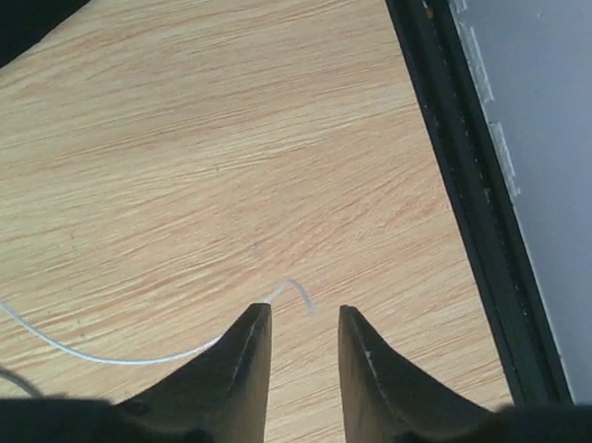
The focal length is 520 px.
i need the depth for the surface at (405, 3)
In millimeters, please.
328mm
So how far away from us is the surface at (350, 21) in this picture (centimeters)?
28.7cm
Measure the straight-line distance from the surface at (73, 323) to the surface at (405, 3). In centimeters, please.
26.9cm
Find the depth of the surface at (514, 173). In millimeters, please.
357mm
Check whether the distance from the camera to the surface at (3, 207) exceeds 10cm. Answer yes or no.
Yes
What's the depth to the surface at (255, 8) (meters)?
0.275m
